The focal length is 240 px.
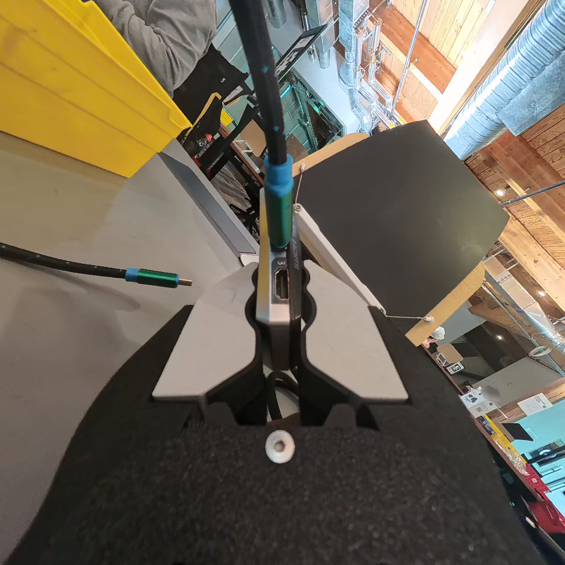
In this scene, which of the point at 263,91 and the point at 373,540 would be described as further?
the point at 263,91

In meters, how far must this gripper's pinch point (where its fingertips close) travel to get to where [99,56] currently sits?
0.213

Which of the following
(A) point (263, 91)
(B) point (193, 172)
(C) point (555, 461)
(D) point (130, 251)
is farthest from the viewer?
(C) point (555, 461)

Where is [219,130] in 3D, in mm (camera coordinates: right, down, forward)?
(-606, -1473, 2297)

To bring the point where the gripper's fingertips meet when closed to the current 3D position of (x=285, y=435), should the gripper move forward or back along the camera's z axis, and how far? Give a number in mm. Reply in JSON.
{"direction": "back", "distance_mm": 92}

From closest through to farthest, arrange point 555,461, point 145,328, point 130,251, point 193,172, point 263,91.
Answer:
1. point 263,91
2. point 145,328
3. point 130,251
4. point 193,172
5. point 555,461

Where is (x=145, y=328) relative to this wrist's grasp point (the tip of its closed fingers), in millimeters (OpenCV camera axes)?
(-101, 44, 32)

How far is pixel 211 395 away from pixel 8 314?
131 millimetres

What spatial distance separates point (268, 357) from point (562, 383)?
21.482 feet

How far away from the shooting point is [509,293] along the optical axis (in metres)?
4.424

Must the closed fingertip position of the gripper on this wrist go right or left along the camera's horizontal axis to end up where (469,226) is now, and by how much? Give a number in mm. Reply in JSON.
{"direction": "right", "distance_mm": 343}

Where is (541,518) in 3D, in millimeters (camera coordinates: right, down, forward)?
(1936, 1765, 1769)

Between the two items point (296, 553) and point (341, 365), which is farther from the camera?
point (341, 365)

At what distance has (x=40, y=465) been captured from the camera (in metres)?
0.095

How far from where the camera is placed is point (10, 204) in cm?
15.5

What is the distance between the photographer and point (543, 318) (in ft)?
14.136

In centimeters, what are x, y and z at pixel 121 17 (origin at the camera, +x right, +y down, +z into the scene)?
(-47.2, -77.7, 69.4)

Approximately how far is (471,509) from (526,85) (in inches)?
114.41

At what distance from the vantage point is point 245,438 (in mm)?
50

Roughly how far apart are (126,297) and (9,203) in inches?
3.58

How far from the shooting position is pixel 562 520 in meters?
1.783

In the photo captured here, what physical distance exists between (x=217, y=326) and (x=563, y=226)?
474.3cm

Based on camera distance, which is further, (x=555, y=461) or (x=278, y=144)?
(x=555, y=461)

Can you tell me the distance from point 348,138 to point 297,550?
49.8cm

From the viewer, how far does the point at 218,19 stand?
4676 millimetres

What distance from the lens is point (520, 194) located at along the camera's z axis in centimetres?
321.9

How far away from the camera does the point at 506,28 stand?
75.07 inches
